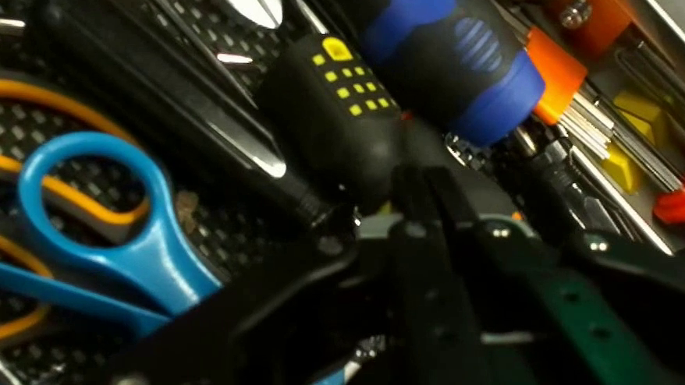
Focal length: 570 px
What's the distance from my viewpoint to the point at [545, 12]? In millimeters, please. 259 millimeters
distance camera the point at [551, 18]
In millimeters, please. 259 millimeters
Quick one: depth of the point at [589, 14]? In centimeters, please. 24.6 centimeters
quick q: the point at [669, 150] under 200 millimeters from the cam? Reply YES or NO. NO
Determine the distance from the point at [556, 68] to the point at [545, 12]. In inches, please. 1.1 inches
